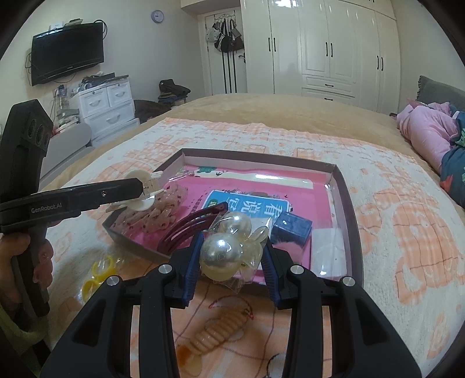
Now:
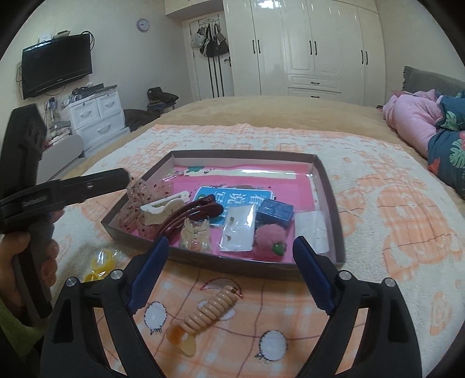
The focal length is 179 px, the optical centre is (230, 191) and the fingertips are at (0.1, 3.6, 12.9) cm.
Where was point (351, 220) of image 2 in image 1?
[367, 239]
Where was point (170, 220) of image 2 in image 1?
[177, 227]
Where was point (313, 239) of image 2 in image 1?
[330, 260]
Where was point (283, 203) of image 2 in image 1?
[301, 218]
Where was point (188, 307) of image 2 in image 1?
[194, 325]
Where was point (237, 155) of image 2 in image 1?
[252, 158]
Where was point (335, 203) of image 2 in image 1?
[356, 222]
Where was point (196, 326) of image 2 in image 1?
[202, 346]
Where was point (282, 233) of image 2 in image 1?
[299, 251]
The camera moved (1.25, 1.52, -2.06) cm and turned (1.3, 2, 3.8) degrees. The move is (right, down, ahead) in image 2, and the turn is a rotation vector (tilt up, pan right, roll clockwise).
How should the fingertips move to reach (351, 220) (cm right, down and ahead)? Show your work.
In image 1: (367, 239)
Lens distortion: too large to triangulate
Depth by eye ≈ 20.8 cm
Right of the camera ≈ 16.9 cm
Down from the camera ≈ 4.1 cm
From the fingertips = (right, down, depth) - fingertips = (16.9, 4.1, 20.8) - (0.1, 3.6, 12.9) = (16.8, 0.5, 7.9) cm
Would the fingertips close on that exact spot? no
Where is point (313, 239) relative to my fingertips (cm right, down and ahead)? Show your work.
In image 1: (330, 260)
Lens distortion: too large to triangulate
Depth by eye ≈ 17.9 cm
Right of the camera ≈ 9.1 cm
Down from the camera ≈ 5.3 cm
From the fingertips = (right, down, depth) - fingertips = (9.1, 5.3, 17.9) - (0.1, 3.6, 12.9) = (9.0, 1.7, 5.0) cm
Would the fingertips close on that exact spot? no
